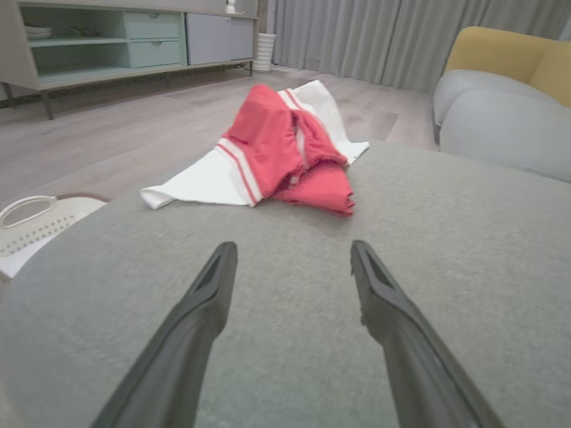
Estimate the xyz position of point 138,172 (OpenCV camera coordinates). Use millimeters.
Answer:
(-531, -149, 1067)

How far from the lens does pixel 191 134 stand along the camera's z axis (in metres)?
1.432

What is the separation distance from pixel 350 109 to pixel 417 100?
105.9cm

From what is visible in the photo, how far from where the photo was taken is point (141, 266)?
209mm

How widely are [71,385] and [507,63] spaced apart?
303.7 centimetres

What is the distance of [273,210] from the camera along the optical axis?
0.849ft

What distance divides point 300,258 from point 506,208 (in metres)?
0.225

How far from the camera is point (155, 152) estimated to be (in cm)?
122.9

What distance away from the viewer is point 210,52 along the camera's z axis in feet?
7.379

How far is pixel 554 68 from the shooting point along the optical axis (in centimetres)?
180.2

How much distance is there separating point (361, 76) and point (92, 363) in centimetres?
386.4

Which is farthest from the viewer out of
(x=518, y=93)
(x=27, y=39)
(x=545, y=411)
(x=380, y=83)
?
(x=380, y=83)

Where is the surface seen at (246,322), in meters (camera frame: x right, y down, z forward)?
(-0.024, 0.066, 0.175)

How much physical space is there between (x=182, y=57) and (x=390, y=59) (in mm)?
2358

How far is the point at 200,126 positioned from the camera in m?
1.548

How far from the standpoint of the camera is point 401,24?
10.157 feet

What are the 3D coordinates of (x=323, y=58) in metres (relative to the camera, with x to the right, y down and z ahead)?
(0.459, -1.878, 3.566)

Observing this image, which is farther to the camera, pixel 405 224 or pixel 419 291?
pixel 405 224

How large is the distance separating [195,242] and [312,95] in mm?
265

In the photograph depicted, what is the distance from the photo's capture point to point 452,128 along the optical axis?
1.151 metres

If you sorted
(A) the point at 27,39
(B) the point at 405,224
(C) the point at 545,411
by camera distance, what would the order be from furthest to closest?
1. (A) the point at 27,39
2. (B) the point at 405,224
3. (C) the point at 545,411

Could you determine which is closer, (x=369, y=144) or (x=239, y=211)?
(x=239, y=211)

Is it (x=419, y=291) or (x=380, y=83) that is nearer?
(x=419, y=291)
